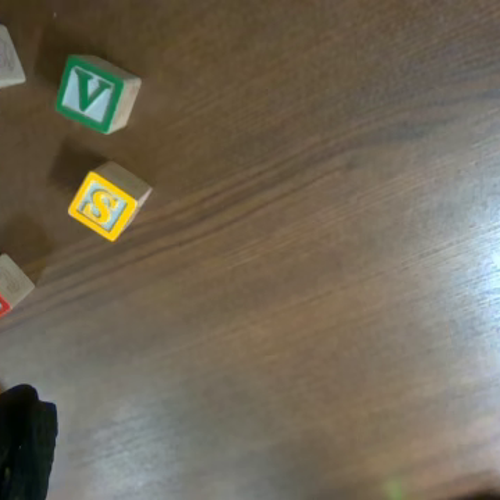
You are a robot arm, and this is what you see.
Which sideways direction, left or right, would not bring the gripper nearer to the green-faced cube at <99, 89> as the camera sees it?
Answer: Right
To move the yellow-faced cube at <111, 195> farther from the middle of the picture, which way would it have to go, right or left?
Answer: Left
